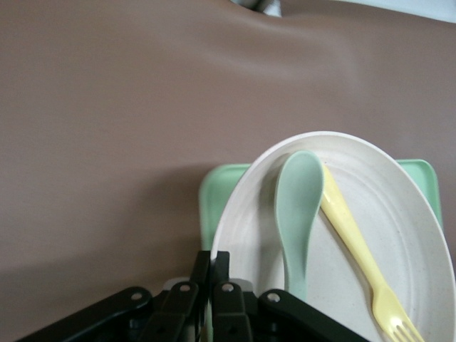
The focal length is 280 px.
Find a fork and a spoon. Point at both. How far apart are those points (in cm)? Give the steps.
Fork: pixel (390, 315), depth ≈ 20.8 cm
Spoon: pixel (300, 182), depth ≈ 19.3 cm
Difference across the image ≈ 12.5 cm
Depth difference = 20.8 - 19.3 = 1.5 cm
Straight-line distance = √(difference across the image² + depth difference²) = √(12.5² + 1.5²) = 12.6 cm
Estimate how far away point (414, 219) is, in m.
0.224
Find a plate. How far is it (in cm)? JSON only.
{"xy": [396, 220], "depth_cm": 22.5}
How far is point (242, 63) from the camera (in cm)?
32.5
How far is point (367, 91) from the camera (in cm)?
39.6
